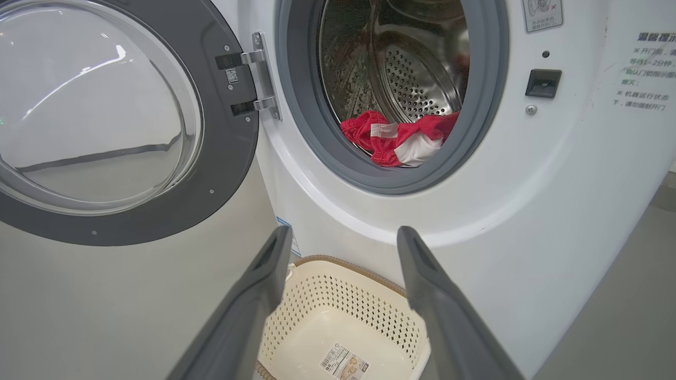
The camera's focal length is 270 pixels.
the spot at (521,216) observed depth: 24.4 centimetres
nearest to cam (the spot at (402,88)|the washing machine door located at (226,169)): the washing machine door located at (226,169)
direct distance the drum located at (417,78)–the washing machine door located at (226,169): 45.3 centimetres
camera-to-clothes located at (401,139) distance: 39.8 centimetres
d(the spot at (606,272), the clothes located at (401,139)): 26.8 centimetres
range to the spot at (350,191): 43.3 centimetres
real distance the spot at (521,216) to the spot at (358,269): 28.4 centimetres
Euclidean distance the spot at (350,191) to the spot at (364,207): 3.5 centimetres
